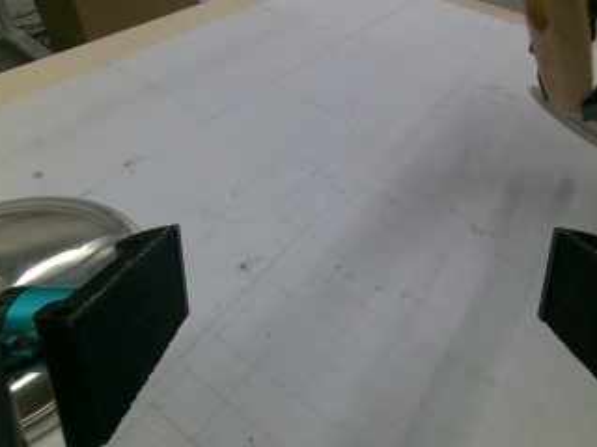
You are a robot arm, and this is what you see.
How far away from the viewer does the ladle at (571,84) sit? Spell it out. Eighteen centimetres.
How far does the ladle at (571,84) sit from the spot at (163,164)? Spell it out. Twenty-four centimetres.
how far away is the spot at (521,306) from the spot at (364,265)
Spell it out. Nine centimetres.
